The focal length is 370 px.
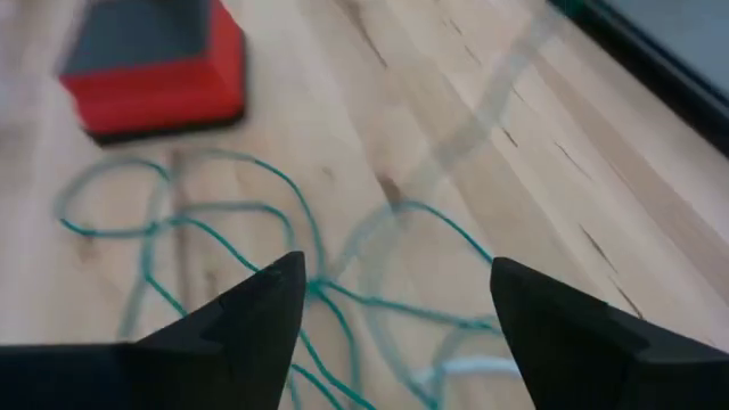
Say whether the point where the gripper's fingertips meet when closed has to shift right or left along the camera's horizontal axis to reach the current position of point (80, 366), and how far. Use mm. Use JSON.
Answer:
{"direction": "left", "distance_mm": 37}

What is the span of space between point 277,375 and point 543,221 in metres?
0.192

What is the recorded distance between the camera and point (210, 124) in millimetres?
265

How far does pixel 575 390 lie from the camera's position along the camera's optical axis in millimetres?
69

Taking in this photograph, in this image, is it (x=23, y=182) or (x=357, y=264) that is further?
(x=23, y=182)

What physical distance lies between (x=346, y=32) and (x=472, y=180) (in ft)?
0.615

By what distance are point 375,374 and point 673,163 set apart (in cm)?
23.9

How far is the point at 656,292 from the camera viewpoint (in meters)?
0.198

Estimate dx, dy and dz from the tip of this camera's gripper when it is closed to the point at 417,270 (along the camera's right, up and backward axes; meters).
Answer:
(0.018, -0.017, -0.099)

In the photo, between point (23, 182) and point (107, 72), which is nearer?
point (107, 72)

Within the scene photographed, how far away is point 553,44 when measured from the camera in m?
0.314

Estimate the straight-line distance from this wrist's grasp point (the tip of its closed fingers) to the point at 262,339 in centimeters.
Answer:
5.0

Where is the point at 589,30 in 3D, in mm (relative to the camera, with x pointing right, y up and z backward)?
(195, 155, -319)

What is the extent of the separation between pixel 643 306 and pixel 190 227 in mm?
261

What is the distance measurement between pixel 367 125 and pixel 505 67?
5.07 inches

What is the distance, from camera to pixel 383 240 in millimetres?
219

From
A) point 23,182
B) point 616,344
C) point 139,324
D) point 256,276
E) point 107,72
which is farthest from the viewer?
point 23,182

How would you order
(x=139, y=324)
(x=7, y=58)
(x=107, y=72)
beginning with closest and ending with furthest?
1. (x=139, y=324)
2. (x=107, y=72)
3. (x=7, y=58)

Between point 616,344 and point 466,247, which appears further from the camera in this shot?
point 466,247

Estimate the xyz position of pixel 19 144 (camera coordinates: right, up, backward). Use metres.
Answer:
(-0.256, 0.046, -0.269)

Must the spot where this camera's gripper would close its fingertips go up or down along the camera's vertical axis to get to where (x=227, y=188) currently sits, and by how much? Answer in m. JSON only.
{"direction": "up", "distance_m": 0.031}

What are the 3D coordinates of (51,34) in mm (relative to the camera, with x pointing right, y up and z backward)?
(-294, 161, -341)

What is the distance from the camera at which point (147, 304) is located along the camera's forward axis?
0.201m

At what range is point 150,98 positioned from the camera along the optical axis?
0.798 feet

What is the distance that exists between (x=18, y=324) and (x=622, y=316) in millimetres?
273

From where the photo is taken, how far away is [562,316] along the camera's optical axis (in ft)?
0.237

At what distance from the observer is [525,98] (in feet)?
0.918
